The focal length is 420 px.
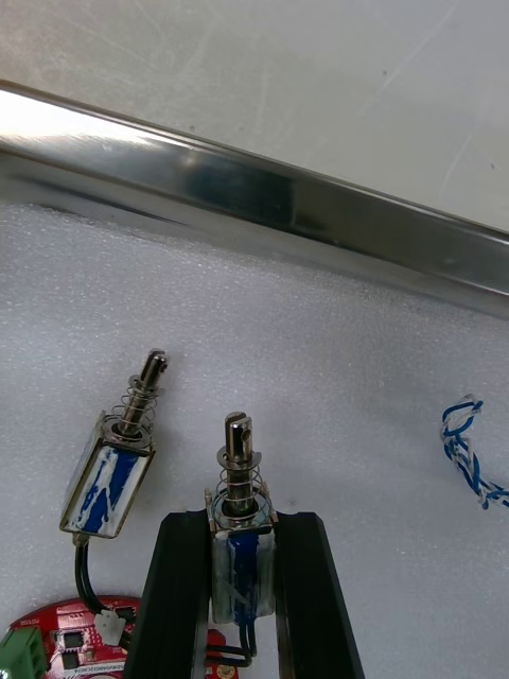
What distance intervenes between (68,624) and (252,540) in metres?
0.088

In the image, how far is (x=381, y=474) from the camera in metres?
0.129

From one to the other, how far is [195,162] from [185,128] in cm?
3.4

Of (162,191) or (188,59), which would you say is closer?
(162,191)

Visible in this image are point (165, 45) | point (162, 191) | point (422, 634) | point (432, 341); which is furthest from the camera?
point (422, 634)

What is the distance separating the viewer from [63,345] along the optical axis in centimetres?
11.3

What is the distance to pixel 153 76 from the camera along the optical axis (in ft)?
0.327

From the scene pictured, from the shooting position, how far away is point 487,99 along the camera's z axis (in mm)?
104

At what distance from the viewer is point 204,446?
0.123 m

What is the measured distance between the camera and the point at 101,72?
99 mm

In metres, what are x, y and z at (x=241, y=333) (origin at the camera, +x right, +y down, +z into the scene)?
(-0.001, 0.001, 0.115)

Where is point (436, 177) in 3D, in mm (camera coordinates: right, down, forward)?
(51, -40, 109)

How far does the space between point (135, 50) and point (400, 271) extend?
80 millimetres

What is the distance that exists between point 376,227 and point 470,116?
0.178 feet

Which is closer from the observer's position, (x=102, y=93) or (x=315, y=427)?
(x=102, y=93)

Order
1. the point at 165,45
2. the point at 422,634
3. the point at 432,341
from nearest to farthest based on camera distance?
the point at 165,45
the point at 432,341
the point at 422,634

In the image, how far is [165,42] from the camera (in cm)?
9.8

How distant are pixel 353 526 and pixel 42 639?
0.107 m

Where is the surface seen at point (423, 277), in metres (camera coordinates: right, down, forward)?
(0.037, -0.011, 0.085)

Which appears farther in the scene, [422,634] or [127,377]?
[422,634]

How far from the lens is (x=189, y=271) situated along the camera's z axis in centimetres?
11.0

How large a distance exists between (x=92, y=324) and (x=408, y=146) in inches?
3.74

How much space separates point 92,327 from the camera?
113 millimetres
